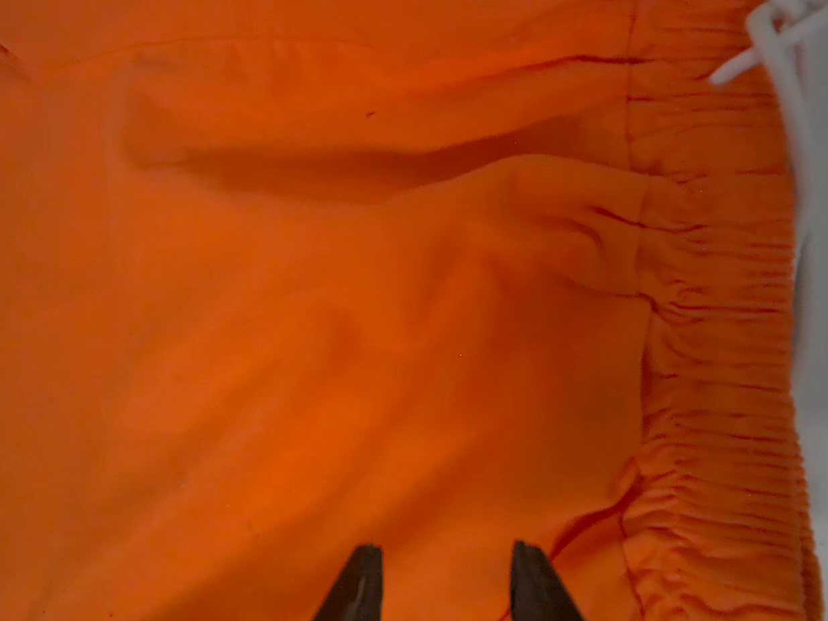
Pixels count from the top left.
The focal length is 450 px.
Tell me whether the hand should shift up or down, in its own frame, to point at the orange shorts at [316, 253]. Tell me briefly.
Move the gripper up.
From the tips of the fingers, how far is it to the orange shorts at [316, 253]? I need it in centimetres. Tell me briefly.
About 11.0cm from the orange shorts at [316, 253].
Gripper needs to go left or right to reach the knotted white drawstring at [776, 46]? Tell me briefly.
Right for the knotted white drawstring at [776, 46].
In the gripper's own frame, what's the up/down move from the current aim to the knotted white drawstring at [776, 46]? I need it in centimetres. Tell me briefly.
Approximately 9.4cm up.
